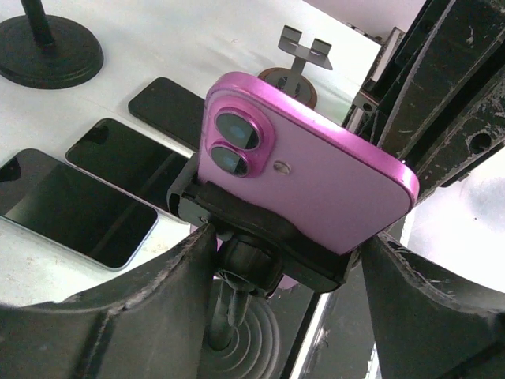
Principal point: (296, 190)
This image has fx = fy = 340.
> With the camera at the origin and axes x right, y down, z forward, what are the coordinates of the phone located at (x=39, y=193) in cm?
-24.1, 0.3, 31.4
